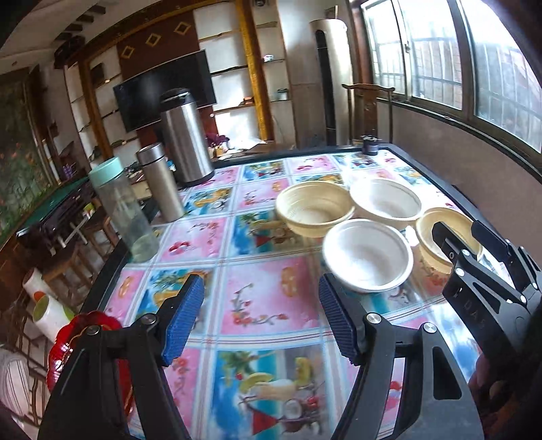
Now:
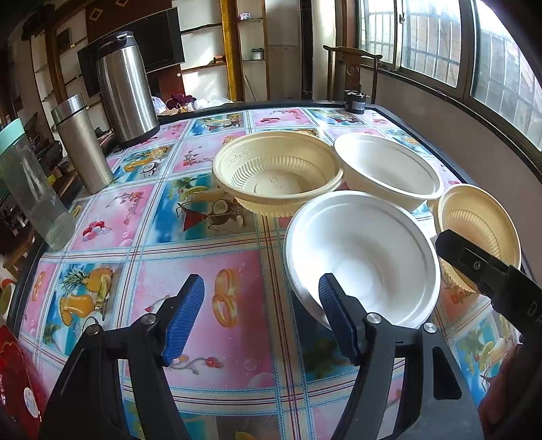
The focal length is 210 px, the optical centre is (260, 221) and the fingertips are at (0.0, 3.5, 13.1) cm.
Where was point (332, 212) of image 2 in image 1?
[348, 232]
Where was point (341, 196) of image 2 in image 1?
[353, 222]
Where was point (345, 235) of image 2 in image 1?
[357, 245]
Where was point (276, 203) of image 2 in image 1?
[315, 228]
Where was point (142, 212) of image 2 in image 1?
[222, 236]
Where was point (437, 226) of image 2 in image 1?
[416, 236]
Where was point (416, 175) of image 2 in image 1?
[408, 204]
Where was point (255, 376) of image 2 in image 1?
[307, 321]
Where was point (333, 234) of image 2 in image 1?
[350, 245]
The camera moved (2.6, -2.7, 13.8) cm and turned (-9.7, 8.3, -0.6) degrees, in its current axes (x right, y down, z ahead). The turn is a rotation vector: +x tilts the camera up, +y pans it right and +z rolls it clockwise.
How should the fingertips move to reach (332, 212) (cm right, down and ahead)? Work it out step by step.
In image 1: (348, 232)
Lens distortion: too large to triangulate
Depth by eye ≈ 17.1 cm
Right of the camera ≈ 6.2 cm
Down from the camera ≈ -0.8 cm
Offset = (right, down, depth) - fingertips = (6.2, -0.8, 17.1) - (0.0, 3.5, 13.1) = (6.2, -4.3, 4.0) cm
Between the fingers? no
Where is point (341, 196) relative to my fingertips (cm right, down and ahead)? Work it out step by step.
In image 1: (353, 222)
Lens distortion: too large to triangulate
Depth by eye ≈ 17.0 cm
Right of the camera ≈ 7.0 cm
Down from the camera ≈ -2.2 cm
Offset = (right, down, depth) - fingertips = (7.0, -2.2, 17.0) - (0.0, 3.5, 13.1) = (7.0, -5.7, 3.9) cm
Between the fingers? no
